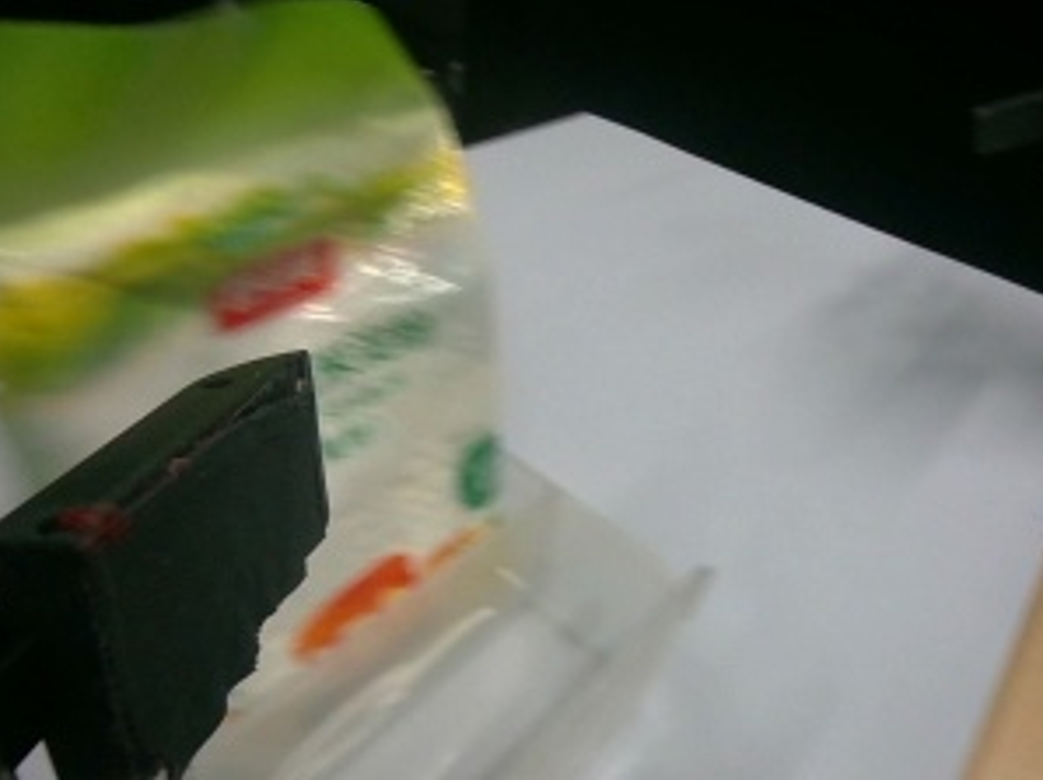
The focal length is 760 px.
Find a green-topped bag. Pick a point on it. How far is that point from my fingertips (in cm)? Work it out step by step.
Where the fingertips would meet: pixel (681, 411), depth ≈ 11.4 cm
Green-topped bag: pixel (176, 208), depth ≈ 15.4 cm
Forward = object depth − fingertip depth = 15.4 − 11.4 = 4.0 cm
Right of the fingertips ≈ -9.9 cm
Down from the fingertips ≈ -3.9 cm
Total distance = √(forward² + right² + down²) = √(4.0² + (-9.9)² + (-3.9)²) = 11.4 cm
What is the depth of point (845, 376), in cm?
44.6
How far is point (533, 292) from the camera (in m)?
0.473
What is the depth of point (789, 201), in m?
0.646
